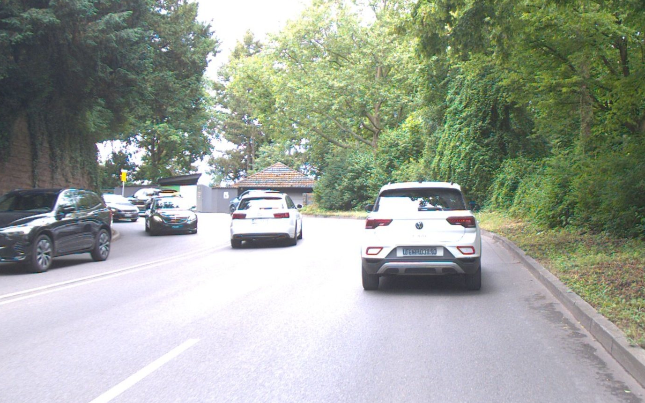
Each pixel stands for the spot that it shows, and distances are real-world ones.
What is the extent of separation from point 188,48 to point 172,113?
2410 millimetres

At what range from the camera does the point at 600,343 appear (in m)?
7.34

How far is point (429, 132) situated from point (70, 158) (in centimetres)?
1568

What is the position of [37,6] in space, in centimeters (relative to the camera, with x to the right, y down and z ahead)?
(-723, -471, 1916)

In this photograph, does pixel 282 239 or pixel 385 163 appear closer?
pixel 282 239

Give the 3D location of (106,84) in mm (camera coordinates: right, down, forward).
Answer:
(-6244, -3221, 21819)

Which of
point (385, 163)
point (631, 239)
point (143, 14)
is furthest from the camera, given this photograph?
point (385, 163)

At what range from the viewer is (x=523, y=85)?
1006 inches

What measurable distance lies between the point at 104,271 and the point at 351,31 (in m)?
29.5

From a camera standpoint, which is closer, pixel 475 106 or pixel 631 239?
pixel 631 239

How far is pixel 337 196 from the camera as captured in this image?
43.1 meters

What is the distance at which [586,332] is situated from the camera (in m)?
7.93

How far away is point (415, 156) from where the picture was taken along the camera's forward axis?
38.1 m

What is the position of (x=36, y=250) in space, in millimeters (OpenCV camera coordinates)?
(-5605, 899, 14921)

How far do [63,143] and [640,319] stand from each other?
20.3 m

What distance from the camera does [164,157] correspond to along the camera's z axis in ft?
218

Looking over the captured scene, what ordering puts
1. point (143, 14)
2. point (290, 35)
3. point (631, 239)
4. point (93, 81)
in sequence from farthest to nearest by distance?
point (290, 35) → point (93, 81) → point (143, 14) → point (631, 239)

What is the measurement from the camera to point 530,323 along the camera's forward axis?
843cm

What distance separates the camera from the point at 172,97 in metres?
27.2

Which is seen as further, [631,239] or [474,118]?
[474,118]

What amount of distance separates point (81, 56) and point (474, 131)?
16049 mm

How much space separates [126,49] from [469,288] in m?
13.6

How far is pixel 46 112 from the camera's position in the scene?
2312cm
